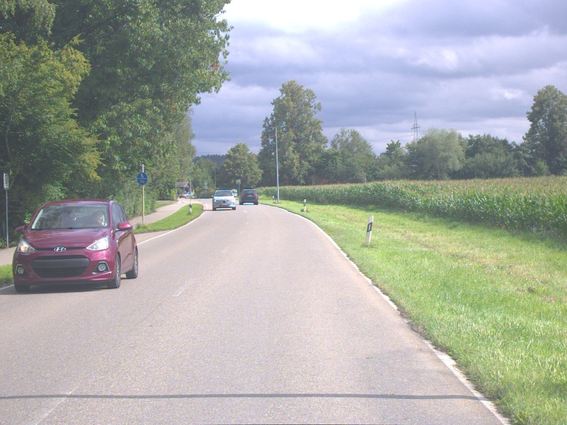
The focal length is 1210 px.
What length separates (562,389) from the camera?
30.0ft

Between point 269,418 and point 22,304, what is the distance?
972 cm

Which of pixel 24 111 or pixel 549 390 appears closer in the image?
pixel 549 390

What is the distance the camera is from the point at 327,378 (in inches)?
390

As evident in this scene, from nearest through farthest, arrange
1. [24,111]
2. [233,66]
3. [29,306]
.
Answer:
[29,306] → [24,111] → [233,66]

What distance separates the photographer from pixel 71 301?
691 inches

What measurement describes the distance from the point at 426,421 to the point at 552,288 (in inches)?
502

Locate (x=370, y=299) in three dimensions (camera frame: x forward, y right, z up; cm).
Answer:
(1728, 124, -123)

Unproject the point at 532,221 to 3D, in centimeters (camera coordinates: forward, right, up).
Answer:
(4398, 904, -32)

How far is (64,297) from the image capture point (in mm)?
18308

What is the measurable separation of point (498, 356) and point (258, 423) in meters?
3.59

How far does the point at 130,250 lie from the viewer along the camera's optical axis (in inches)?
793

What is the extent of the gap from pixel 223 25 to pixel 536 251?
106 feet

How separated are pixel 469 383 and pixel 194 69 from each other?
176 feet

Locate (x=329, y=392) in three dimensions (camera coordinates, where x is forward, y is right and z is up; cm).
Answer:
(924, 35, -136)

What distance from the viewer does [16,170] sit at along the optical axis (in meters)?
48.6

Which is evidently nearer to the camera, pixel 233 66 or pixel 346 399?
pixel 346 399

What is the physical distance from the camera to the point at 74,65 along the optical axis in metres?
49.8

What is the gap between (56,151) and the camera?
48.8m

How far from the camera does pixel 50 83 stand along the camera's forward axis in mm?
46711

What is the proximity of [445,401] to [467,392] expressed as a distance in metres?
0.58

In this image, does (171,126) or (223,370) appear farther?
(171,126)

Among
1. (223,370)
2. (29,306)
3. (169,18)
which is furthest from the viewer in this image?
(169,18)
